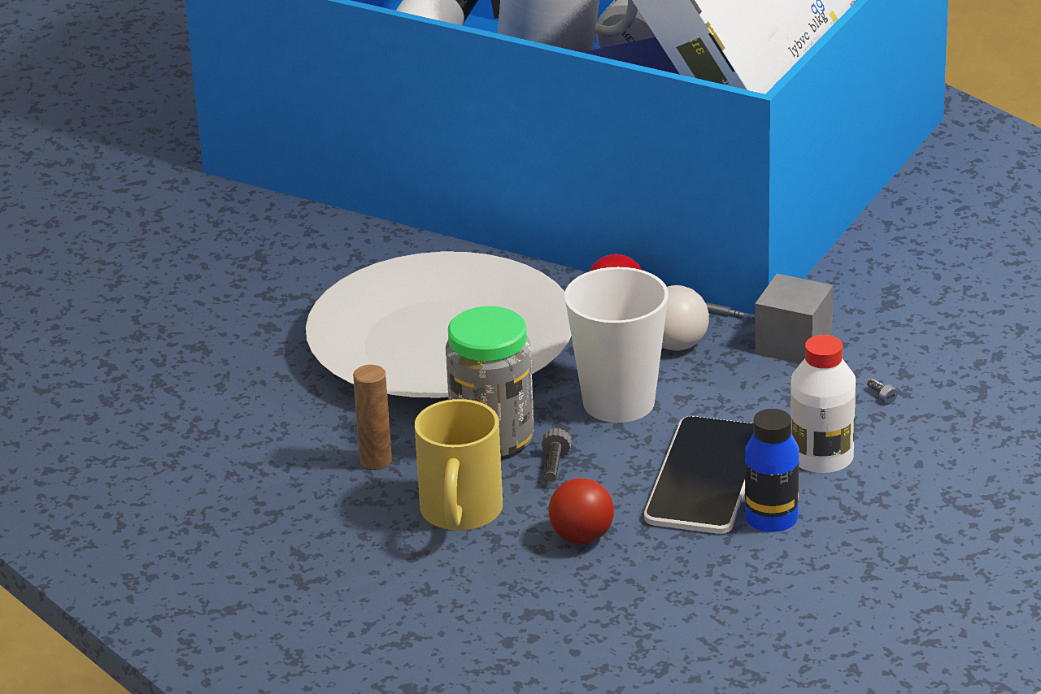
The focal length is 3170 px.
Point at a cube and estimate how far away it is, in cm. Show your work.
Location: (791, 317)
Opposite edges: (785, 360), (801, 278)
Apparent size = sqrt((801 - 785)**2 + (360 - 278)**2) = 84 px
True size ~ 7.3 cm
Depth = focal length * true size / apparent size = 3170 * 7.3 / 84 = 275.5 cm
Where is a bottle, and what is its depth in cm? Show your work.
Location: (772, 473)
Opposite edges: (771, 409), (771, 531)
Apparent size = 531 - 409 = 122 px
True size ~ 10.2 cm
Depth = focal length * true size / apparent size = 3170 * 10.2 / 122 = 265.0 cm
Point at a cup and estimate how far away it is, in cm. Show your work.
Location: (617, 340)
Opposite edges: (616, 267), (616, 422)
Apparent size = 422 - 267 = 155 px
True size ~ 13.1 cm
Depth = focal length * true size / apparent size = 3170 * 13.1 / 155 = 267.9 cm
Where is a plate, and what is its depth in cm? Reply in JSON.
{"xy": [418, 313], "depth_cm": 282.7}
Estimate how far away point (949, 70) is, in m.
4.47
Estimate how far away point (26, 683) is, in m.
3.40
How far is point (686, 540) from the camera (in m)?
2.54
